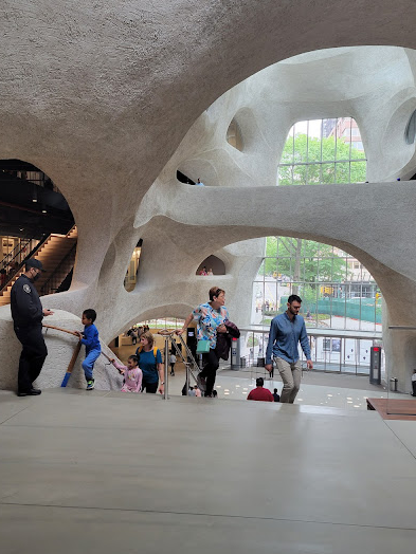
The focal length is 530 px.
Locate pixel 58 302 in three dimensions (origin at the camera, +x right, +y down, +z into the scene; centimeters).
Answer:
(-297, 52, 1049)

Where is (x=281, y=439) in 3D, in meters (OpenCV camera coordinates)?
(0.56, 1.25, 4.05)

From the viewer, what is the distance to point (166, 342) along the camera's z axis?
18.7 ft

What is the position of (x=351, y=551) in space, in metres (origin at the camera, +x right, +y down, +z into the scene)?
(0.66, 1.26, 2.41)

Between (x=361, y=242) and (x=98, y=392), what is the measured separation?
1060 cm

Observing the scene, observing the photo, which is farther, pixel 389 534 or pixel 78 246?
pixel 78 246

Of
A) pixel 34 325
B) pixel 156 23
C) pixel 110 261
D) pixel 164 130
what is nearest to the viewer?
pixel 34 325

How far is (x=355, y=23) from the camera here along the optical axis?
8.73 meters

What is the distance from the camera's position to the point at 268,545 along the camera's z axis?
96.2 inches

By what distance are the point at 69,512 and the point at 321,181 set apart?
33.3 metres

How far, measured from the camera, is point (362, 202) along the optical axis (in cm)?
1448

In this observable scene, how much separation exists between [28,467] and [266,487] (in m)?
1.50

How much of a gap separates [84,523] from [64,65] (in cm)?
599

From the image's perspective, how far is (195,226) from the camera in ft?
55.1

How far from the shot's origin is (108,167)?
9.21 meters

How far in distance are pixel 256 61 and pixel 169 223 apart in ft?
27.4

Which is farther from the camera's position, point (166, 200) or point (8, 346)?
point (166, 200)

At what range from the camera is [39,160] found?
8.52 m

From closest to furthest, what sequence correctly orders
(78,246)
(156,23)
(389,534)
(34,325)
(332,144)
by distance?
(389,534) < (34,325) < (156,23) < (78,246) < (332,144)

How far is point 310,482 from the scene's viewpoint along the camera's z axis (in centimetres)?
319

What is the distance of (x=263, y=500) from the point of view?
2908mm

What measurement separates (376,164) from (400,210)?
29.6 ft

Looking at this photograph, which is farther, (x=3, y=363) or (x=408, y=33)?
(x=408, y=33)
